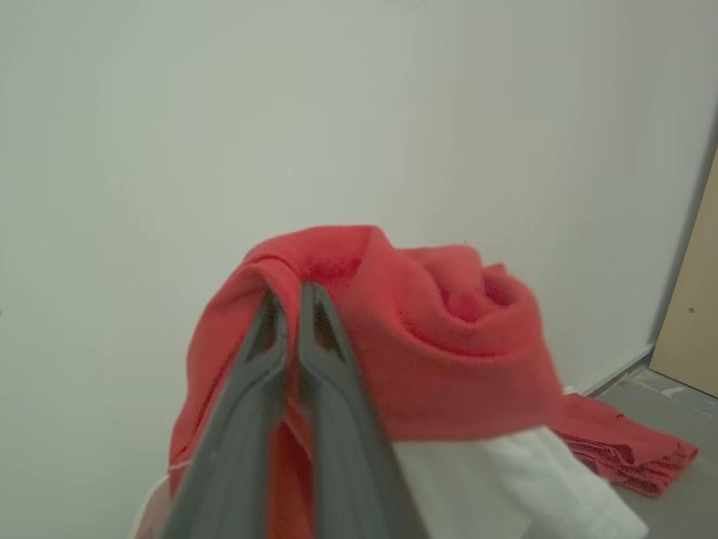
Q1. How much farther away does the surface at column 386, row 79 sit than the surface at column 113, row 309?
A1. 15 cm.

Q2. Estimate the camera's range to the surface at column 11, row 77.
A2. 29 cm.

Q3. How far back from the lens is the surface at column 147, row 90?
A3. 36 cm.

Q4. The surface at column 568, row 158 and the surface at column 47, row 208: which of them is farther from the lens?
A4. The surface at column 568, row 158.

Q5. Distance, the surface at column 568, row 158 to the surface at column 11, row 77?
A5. 81 cm.

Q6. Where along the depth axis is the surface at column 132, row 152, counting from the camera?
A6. 36 cm.

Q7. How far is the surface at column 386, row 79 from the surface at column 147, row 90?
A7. 28 cm.

